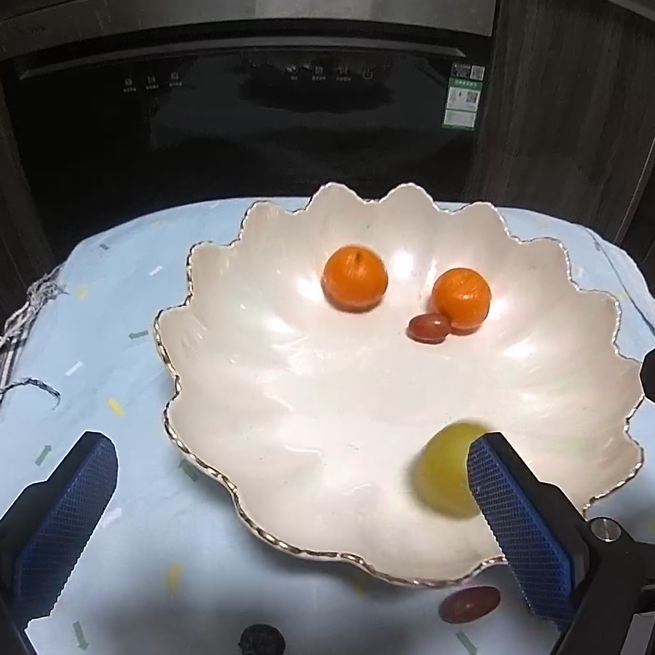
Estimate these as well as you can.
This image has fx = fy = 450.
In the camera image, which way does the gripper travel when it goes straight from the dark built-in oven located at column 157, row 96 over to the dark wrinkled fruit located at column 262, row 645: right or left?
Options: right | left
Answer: right
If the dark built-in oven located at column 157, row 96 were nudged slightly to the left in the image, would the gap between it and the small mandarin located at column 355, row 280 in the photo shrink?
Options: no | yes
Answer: no
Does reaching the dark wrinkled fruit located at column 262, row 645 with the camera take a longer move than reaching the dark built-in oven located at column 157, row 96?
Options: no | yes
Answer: no
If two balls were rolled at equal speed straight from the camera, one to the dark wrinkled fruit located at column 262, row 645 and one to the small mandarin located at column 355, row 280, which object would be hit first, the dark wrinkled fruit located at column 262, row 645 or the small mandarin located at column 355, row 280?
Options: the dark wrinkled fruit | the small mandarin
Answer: the dark wrinkled fruit
